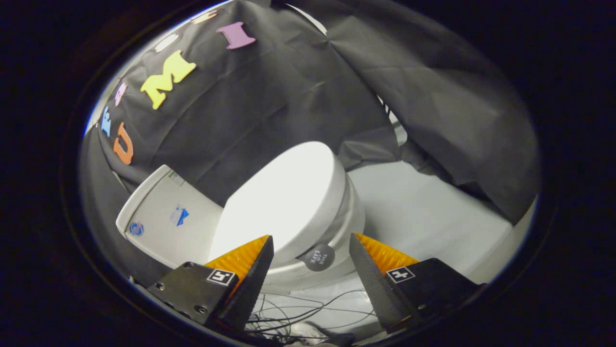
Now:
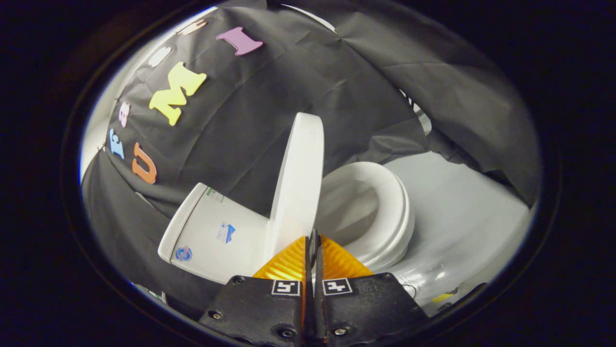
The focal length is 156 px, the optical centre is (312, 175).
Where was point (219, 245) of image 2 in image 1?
[171, 226]
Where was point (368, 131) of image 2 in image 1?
[340, 135]
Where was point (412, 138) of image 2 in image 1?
[383, 146]
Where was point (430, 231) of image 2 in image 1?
[390, 241]
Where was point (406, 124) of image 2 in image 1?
[379, 131]
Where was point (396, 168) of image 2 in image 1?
[362, 175]
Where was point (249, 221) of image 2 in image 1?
[203, 208]
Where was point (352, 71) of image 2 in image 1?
[333, 74]
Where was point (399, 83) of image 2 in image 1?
[375, 88]
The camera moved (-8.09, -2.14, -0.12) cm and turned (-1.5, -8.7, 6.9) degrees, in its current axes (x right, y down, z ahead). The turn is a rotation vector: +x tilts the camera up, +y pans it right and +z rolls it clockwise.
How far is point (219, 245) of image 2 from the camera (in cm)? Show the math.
In image 1: (171, 226)
Lens distortion: too large to triangulate
Estimated depth ≈ 34.8 cm
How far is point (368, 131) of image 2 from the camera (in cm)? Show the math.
In image 1: (340, 135)
Lens distortion: too large to triangulate
Estimated depth ≈ 90.1 cm
